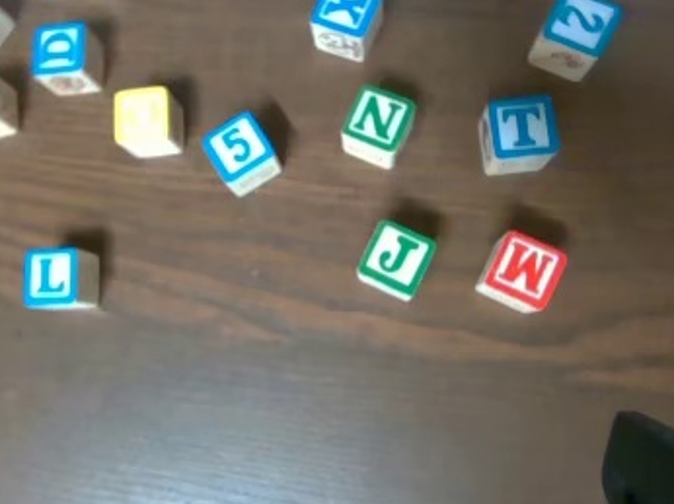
If the image were rotated 180 degrees, which side of the yellow cube at <147, 109> would the green-edged cube at <398, 255> be on, left or right?
a) left
b) right
-> a) left
After a vertical cut through the gripper's center, which piece, right or left, should I keep to hold on to the yellow cube at <147, 109>?
a) left
b) right
-> a) left
Suppose the green-edged cube at <398, 255> is dragged straight away from the blue-framed cube at <242, 158>. Which way does it move in the camera's view, left or right?
a) right
b) left
-> a) right
